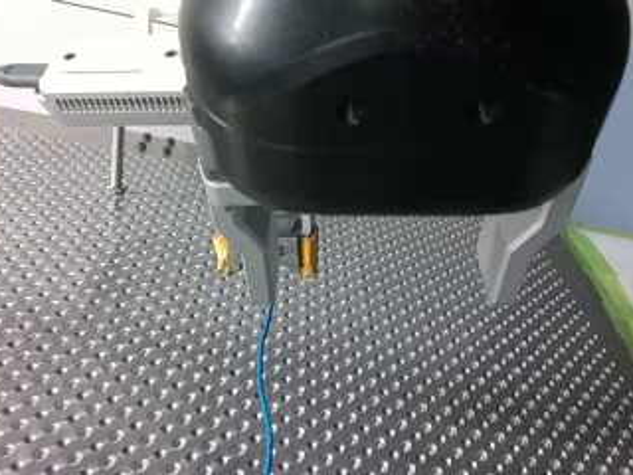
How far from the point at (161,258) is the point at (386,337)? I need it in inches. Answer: 9 in.
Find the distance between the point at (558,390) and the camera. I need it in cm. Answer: 53 cm.
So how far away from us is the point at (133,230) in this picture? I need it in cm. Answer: 60 cm.
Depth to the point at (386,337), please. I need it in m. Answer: 0.54 m.
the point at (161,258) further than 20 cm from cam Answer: Yep.
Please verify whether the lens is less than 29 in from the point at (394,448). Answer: Yep.
